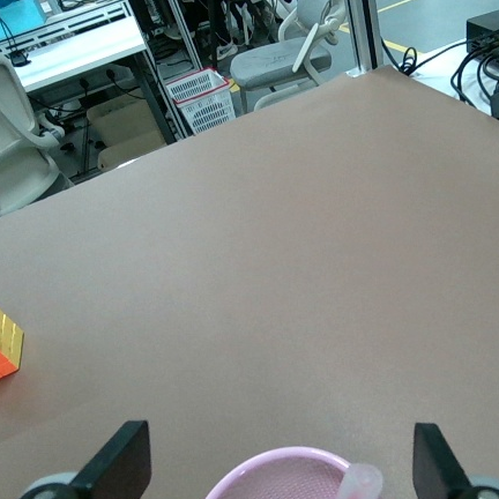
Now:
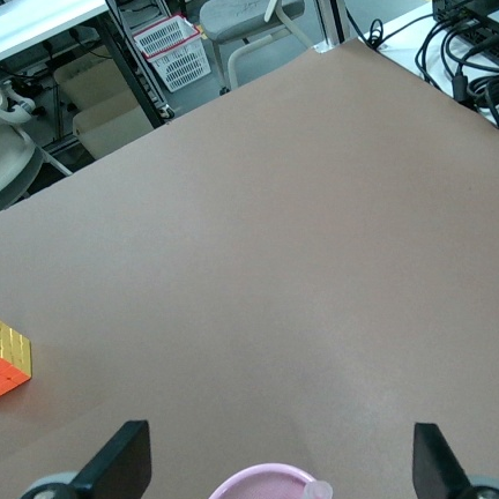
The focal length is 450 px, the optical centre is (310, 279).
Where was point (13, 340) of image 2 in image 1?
[5, 326]
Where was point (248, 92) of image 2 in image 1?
[275, 110]
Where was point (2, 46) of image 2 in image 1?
[42, 77]
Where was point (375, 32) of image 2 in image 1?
[409, 60]
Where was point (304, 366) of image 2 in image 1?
[329, 366]
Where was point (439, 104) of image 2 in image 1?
[476, 120]
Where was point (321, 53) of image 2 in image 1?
[353, 77]
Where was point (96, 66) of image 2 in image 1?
[128, 106]
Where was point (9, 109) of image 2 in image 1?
[40, 134]
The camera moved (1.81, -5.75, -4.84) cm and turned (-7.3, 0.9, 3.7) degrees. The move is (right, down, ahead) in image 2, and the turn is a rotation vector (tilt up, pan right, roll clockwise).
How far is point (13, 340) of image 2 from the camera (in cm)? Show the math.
Same point in image 1: (5, 326)
Lens distortion: small
Without the rotation = (5, 326) rotated by (7.3, -0.9, -3.7) degrees = (-1, 289)
Shift in y = 289 − 340 = -51 px
Pixels from centre = 289 − 279 = 10 px
Depth = (focal length × move down − pixels from centre × move ahead) / shift = (450 × (-5.75) − 10 × (-4.84)) / (-51) = (-2587.5 − (-48.4)) / (-51) = -2539.1 / (-51) = 49.8 cm
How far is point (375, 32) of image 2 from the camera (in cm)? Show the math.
Same point in image 1: (409, 60)
Lens distortion: small
Without the rotation = (409, 60) rotated by (7.3, -0.9, -3.7) degrees = (392, -21)
Shift in y = -21 − 32 = -53 px
Pixels from centre = -21 − 279 = -300 px
Depth = (focal length × move down − pixels from centre × move ahead) / shift = (450 × (-5.75) − (-300) × (-4.84)) / (-53) = (-2587.5 − 1452) / (-53) = -4039.5 / (-53) = 76.2 cm
